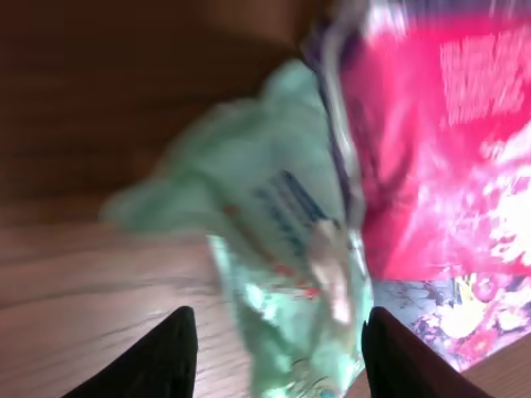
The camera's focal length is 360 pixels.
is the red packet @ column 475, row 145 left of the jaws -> no
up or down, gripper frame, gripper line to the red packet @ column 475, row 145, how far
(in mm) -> up 43 millimeters
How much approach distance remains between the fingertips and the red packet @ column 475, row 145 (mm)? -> approx. 23 millimeters
